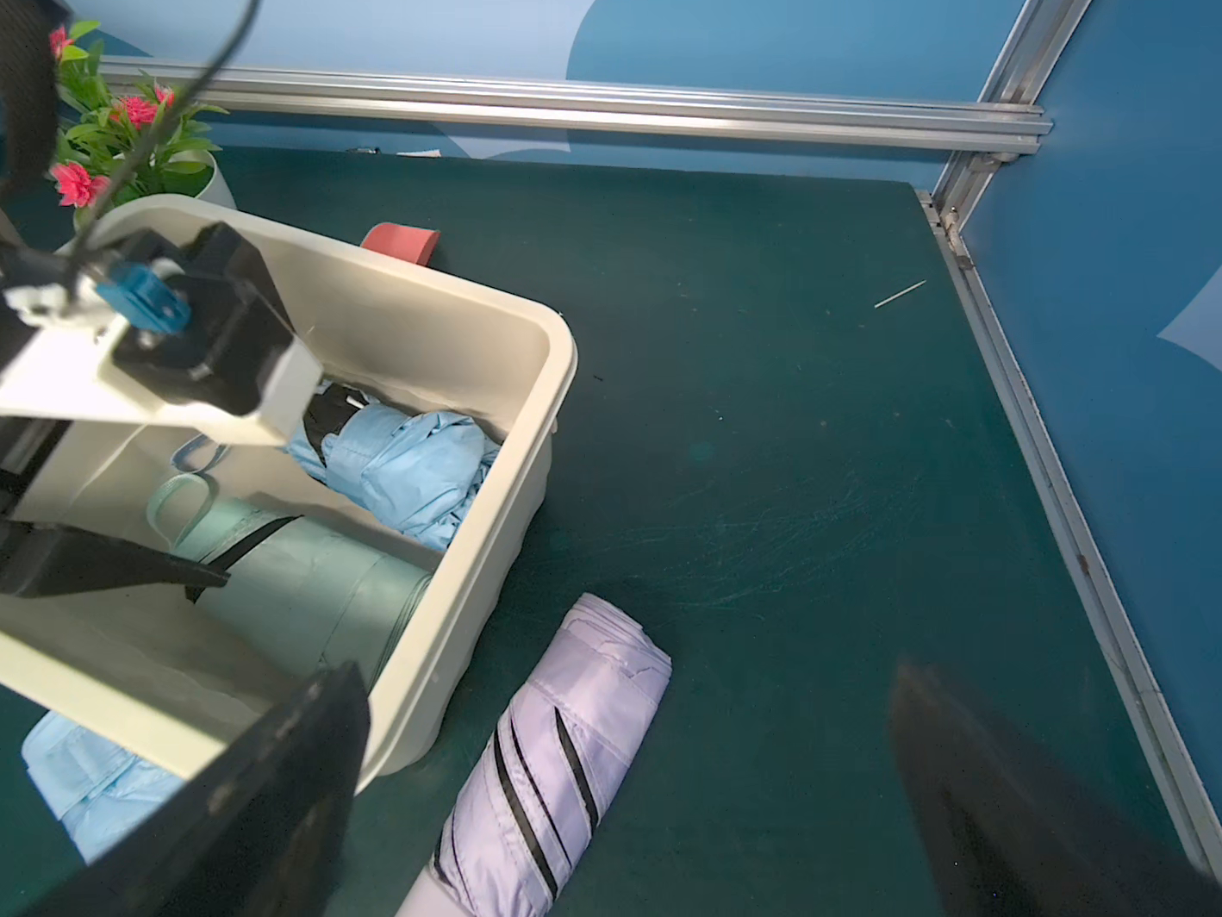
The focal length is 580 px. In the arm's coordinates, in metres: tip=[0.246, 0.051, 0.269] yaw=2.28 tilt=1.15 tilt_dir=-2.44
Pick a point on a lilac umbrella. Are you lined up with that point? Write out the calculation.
Lilac umbrella: at (555, 748)
Where the gripper would land if lowered straight down: (618, 838)
Offset right in the picture: about -0.032 m
Offset up in the picture: about 0.030 m
Picture right, in the arm's axes = (cos(yaw), sin(yaw)) = (cos(2.28), sin(2.28)) = (-0.651, 0.759)
Picture up, in the arm's axes = (-sin(yaw), cos(yaw)) = (-0.759, -0.651)
Move = offset right * picture right + offset up * picture up = -0.032 * (-0.651, 0.759) + 0.030 * (-0.759, -0.651) = (-0.002, -0.044) m
Goal = tip + move = (0.246, 0.051) + (-0.002, -0.044) = (0.244, 0.007) m
Distance to move = sqrt((-0.002)^2 + (-0.044)^2) = 0.044 m
Lined up (within 0.02 m)? 0.044 >= 0.02, so no
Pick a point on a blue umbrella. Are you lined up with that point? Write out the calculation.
Blue umbrella: at (402, 462)
Where the gripper would land if lowered straight down: (618, 838)
Offset right in the picture: about -0.132 m
Offset up in the picture: about 0.163 m
Picture right, in the arm's axes = (cos(yaw), sin(yaw)) = (cos(2.28), sin(2.28)) = (-0.651, 0.759)
Picture up, in the arm's axes = (-sin(yaw), cos(yaw)) = (-0.759, -0.651)
Move = offset right * picture right + offset up * picture up = -0.132 * (-0.651, 0.759) + 0.163 * (-0.759, -0.651) = (-0.038, -0.206) m
Goal = tip + move = (0.246, 0.051) + (-0.038, -0.206) = (0.208, -0.155) m
Distance to move = sqrt((-0.038)^2 + (-0.206)^2) = 0.209 m
Lined up (within 0.02 m)? 0.209 >= 0.02, so no
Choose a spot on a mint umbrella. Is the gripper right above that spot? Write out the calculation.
Mint umbrella: at (322, 578)
Where the gripper would land if lowered straight down: (618, 838)
Offset right in the picture: about -0.171 m
Offset up in the picture: about 0.107 m
Picture right, in the arm's axes = (cos(yaw), sin(yaw)) = (cos(2.28), sin(2.28)) = (-0.651, 0.759)
Picture up, in the arm's axes = (-sin(yaw), cos(yaw)) = (-0.759, -0.651)
Move = offset right * picture right + offset up * picture up = -0.171 * (-0.651, 0.759) + 0.107 * (-0.759, -0.651) = (0.030, -0.199) m
Goal = tip + move = (0.246, 0.051) + (0.030, -0.199) = (0.276, -0.148) m
Distance to move = sqrt(0.030^2 + (-0.199)^2) = 0.201 m
Lined up (within 0.02 m)? 0.201 >= 0.02, so no
